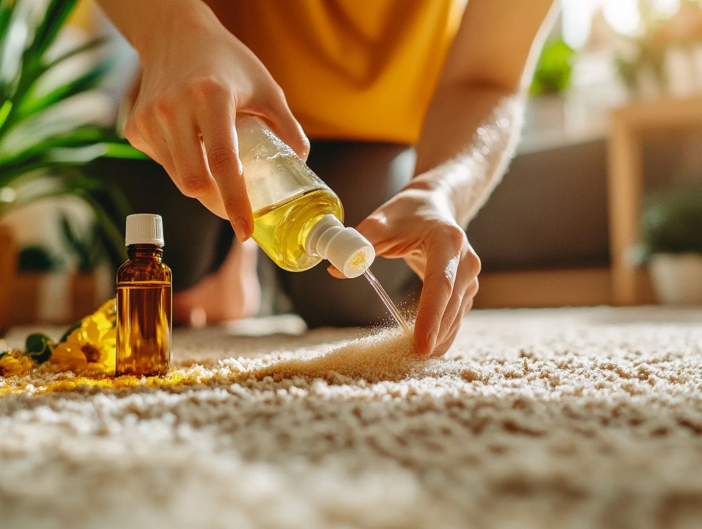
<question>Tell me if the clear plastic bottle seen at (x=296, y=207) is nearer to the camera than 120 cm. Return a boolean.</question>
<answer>true</answer>
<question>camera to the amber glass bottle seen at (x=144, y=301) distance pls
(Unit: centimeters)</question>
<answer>51.9 cm</answer>
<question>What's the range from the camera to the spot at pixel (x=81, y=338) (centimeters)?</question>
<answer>57.0 cm</answer>
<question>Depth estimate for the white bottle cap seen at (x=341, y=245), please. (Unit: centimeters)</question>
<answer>47.3 cm</answer>
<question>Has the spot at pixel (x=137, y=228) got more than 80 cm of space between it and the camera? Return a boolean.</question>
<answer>false</answer>
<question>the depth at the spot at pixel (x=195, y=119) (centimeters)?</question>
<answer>50.0 cm</answer>
